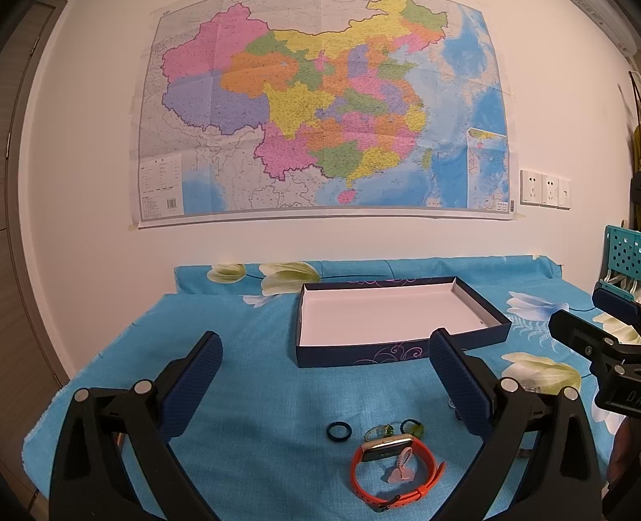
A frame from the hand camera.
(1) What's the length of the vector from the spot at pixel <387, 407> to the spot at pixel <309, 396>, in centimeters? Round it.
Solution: 8 cm
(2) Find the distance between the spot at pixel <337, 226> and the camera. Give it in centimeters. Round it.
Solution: 52 cm
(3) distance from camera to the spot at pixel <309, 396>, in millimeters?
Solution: 236 mm
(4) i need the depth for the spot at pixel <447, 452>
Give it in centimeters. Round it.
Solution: 15 cm
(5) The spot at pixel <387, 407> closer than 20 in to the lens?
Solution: yep
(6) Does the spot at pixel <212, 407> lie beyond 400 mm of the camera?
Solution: nope
